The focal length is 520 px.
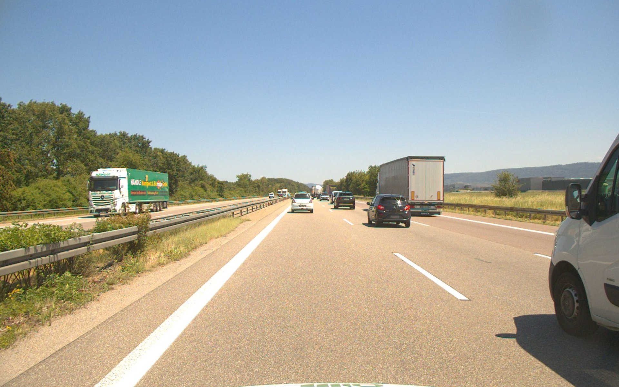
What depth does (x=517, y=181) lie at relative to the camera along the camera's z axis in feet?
165

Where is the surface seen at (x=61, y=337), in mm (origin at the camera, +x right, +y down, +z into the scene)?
(-2693, 1492, 5529)

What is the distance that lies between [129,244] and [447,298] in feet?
25.2

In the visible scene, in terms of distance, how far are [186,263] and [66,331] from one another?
18.3 ft

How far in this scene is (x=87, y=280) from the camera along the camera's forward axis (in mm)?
8278

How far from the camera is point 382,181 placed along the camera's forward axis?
156ft

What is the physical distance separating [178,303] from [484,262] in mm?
7443

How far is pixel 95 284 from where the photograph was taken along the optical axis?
8.72m

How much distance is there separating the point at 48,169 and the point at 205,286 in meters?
77.1

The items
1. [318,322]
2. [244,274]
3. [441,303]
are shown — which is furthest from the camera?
[244,274]

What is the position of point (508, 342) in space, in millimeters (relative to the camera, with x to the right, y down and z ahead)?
(2024, 1508, 5421)

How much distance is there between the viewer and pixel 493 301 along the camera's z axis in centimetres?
757

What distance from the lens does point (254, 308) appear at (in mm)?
6924

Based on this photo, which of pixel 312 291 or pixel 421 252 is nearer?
pixel 312 291

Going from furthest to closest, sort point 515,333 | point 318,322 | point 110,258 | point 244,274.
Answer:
1. point 110,258
2. point 244,274
3. point 318,322
4. point 515,333

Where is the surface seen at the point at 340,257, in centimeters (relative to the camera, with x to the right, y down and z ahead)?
(62, 153, 1238)

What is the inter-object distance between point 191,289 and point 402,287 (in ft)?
11.1

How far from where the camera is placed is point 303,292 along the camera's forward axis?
8096 mm

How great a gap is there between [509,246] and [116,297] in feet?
38.6

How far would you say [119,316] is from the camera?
21.0 ft

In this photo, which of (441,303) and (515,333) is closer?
(515,333)

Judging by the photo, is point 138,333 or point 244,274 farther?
point 244,274

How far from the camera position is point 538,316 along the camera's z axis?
6.61 metres
